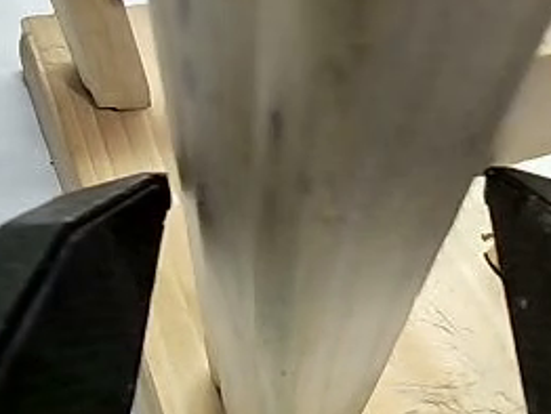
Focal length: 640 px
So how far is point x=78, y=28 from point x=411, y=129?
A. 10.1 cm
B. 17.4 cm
B.
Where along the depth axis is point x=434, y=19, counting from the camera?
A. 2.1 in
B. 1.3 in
A.
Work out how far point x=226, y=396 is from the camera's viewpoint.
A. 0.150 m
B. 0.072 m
A.
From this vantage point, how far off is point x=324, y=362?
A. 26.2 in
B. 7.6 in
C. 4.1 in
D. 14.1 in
C.
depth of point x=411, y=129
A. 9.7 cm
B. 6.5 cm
B.
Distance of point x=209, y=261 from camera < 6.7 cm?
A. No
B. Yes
A.
